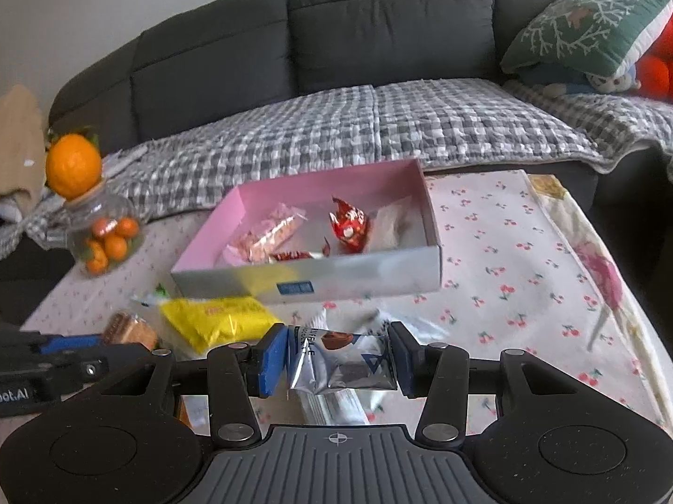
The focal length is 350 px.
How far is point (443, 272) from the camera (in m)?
0.305
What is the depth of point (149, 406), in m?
0.059
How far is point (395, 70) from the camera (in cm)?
80.8
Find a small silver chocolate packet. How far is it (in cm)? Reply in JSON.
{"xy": [326, 360], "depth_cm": 12.0}
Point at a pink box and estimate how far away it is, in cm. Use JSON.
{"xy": [412, 268], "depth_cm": 27.6}
